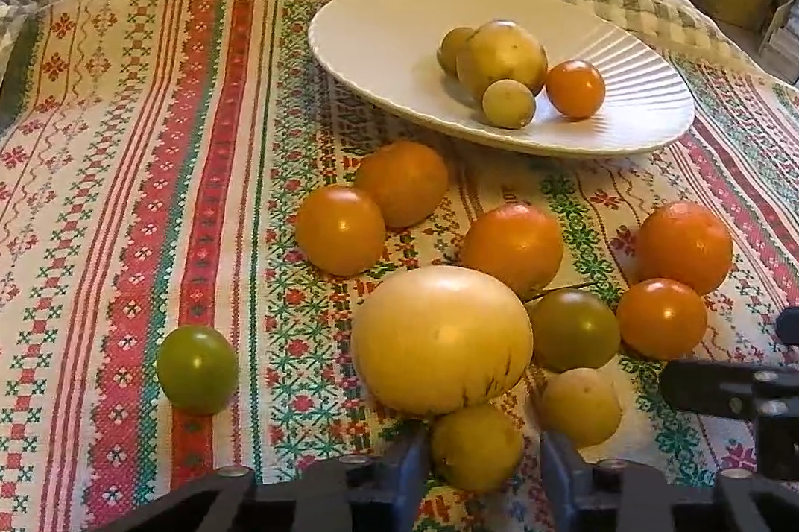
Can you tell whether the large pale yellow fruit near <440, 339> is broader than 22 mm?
yes
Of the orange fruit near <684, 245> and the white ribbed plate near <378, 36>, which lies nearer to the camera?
the orange fruit
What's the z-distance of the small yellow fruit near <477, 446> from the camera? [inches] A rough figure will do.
approximately 6 in
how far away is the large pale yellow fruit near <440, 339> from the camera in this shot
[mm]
approximately 150 mm
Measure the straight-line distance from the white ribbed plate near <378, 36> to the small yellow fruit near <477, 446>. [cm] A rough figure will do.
approximately 25 cm
